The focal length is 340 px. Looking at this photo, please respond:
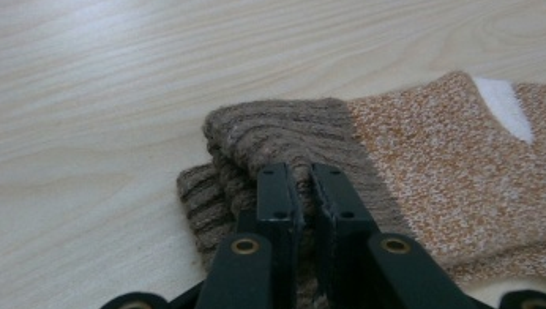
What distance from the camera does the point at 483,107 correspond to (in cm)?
19.2

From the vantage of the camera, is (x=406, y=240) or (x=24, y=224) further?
(x=24, y=224)

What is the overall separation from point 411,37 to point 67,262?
0.246 metres

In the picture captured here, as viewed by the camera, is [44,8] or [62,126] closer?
[62,126]

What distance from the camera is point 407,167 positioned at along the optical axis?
0.556ft

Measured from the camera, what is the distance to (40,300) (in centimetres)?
12.7

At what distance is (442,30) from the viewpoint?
0.254 m

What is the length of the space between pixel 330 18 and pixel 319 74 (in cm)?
5.4

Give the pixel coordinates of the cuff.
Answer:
(284, 139)

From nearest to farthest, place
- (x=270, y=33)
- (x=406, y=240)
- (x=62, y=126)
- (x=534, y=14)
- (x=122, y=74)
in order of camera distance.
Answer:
(x=406, y=240)
(x=62, y=126)
(x=122, y=74)
(x=270, y=33)
(x=534, y=14)

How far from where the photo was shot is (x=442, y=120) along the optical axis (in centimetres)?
18.6

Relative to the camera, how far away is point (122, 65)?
0.189 meters

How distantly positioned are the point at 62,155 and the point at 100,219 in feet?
0.124

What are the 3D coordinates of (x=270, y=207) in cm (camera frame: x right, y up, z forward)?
(-0.1, -1.3, 8.1)

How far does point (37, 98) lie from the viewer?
0.555 ft

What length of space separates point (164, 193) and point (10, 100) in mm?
91

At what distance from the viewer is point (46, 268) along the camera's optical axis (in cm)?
13.3

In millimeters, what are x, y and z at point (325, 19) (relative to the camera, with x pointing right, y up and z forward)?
(36, 92, 237)
